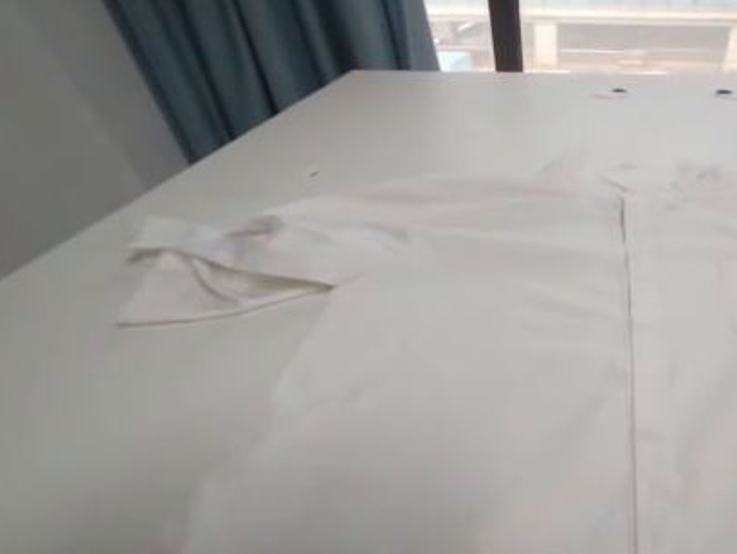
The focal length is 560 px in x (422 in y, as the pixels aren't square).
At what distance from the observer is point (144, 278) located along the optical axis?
0.54 metres

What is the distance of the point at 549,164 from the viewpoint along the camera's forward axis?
589 millimetres

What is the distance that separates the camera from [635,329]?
37.1 centimetres

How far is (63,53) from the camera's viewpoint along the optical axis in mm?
1449

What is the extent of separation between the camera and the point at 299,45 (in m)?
1.36

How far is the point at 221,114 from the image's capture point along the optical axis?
59.49 inches

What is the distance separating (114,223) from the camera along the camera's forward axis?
0.68 metres

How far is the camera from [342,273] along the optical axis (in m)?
0.50

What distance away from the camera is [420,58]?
1.27m
